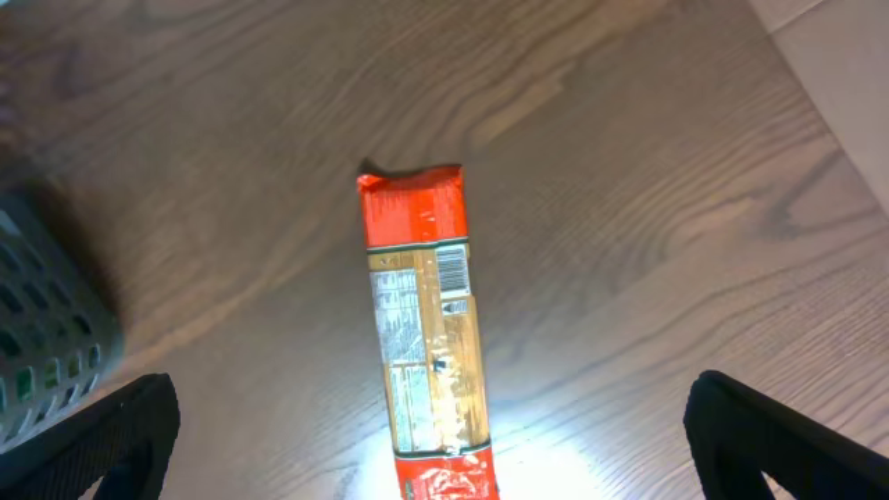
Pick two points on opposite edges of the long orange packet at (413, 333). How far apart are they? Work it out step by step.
Real span ≈ 8.7 cm
Edges: (378, 337), (477, 326)
Span in the image = √((477 − 378)² + (337 − 326)²) = 100 px
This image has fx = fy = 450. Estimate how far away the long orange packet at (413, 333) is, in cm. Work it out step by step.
Depth = focal length × real span ÷ span in the image = 450 × 8.7 ÷ 100 = 39.1 cm
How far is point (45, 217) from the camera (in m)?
0.421
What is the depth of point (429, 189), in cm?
38.5
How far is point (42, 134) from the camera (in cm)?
41.8
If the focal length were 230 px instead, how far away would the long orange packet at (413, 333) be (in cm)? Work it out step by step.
Depth = focal length × real span ÷ span in the image = 230 × 8.7 ÷ 100 = 20.0 cm
